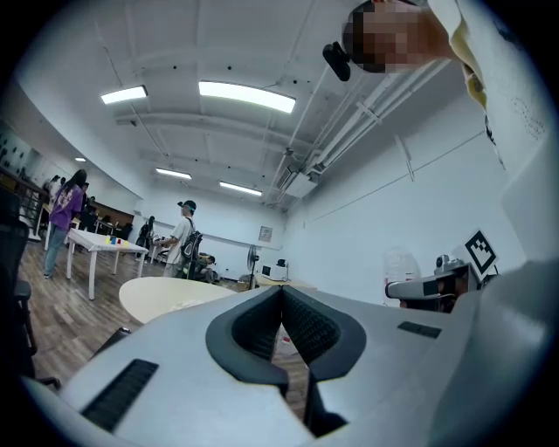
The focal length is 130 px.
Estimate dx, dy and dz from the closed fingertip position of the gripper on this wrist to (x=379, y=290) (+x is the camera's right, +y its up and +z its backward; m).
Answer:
(1.302, -0.847, -1.264)

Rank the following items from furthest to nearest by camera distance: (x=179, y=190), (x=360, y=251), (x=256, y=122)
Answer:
(x=179, y=190) > (x=256, y=122) > (x=360, y=251)

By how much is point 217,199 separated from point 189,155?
2393 millimetres

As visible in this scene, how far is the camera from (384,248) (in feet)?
4.907

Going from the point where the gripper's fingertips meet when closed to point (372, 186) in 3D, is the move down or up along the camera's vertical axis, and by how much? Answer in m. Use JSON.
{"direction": "up", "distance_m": 0.652}

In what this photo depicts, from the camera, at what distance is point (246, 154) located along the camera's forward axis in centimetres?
372.2

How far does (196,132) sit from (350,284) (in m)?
5.159

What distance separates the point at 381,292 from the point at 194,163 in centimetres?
625.4

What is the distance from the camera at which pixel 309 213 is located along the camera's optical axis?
162.29 inches

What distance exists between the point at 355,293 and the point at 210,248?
5.706 m

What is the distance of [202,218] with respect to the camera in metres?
5.582

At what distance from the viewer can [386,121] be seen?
167.0cm

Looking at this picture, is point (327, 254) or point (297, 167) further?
point (297, 167)

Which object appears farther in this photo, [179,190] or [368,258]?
[179,190]

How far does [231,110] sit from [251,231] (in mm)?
4727

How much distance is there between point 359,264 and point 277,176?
3682 mm

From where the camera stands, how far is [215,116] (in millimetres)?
2500

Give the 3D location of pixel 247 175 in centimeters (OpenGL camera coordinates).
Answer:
(-118.6, 171.3, -471.6)

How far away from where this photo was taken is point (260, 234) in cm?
609.9

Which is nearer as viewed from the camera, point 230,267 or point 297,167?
point 297,167

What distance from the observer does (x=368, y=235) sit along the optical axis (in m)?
1.833

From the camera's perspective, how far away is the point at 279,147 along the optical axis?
3.102 metres

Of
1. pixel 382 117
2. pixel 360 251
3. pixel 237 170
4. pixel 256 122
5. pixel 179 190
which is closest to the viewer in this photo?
pixel 382 117

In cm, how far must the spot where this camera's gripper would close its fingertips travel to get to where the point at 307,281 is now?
349.5

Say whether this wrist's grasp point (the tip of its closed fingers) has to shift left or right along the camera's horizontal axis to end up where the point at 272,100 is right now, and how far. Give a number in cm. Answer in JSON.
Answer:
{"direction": "left", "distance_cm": 10.9}

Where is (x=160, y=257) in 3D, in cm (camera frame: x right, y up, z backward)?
(-528.7, -161.7, -459.0)

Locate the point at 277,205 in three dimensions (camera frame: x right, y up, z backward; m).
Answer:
(-0.103, 0.785, -6.373)
